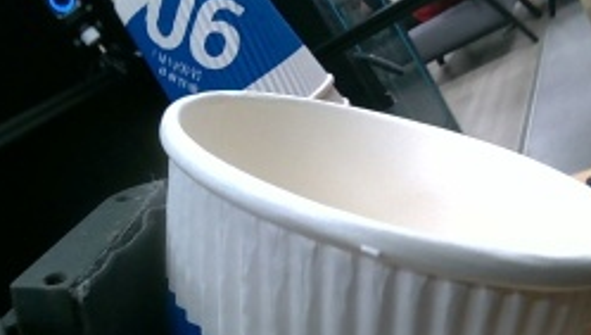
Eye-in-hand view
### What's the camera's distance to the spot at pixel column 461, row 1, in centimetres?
It's roughly 315.6 cm from the lens.

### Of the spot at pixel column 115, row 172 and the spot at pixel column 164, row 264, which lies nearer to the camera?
The nearer one is the spot at pixel column 164, row 264.

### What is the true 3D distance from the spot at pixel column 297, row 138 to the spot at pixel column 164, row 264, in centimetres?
~4.3 cm

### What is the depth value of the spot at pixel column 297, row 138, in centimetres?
Roughly 11.4 cm.

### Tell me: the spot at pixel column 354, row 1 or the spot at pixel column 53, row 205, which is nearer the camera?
The spot at pixel column 53, row 205 sits closer.

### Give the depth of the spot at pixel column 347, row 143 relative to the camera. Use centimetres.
Depth: 12.0 cm.

